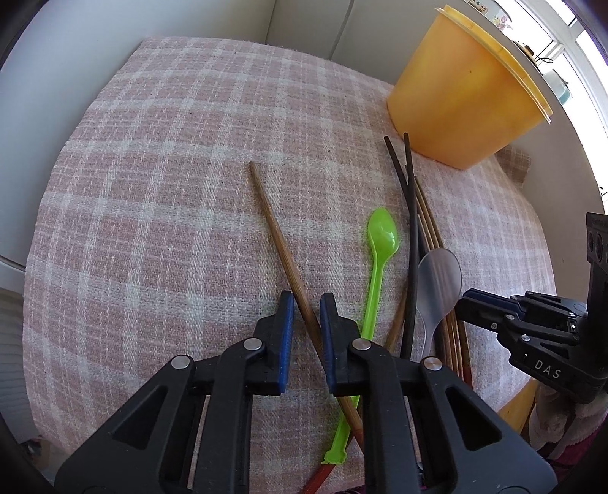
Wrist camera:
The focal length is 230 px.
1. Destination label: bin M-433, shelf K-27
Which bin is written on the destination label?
M-433
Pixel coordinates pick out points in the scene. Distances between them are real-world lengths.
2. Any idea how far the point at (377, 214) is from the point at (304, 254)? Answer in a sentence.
As the crow flies, the point at (377, 214) to the point at (304, 254) is 6.0 centimetres.
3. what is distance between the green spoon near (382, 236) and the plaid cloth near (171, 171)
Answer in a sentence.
The real-world distance between the green spoon near (382, 236) and the plaid cloth near (171, 171) is approximately 13.9 centimetres.
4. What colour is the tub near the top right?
Yellow-orange
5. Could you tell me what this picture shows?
A black gripper is held over a plaid cloth with several thin sticks, a couple of spoons and a plastic tub on it.
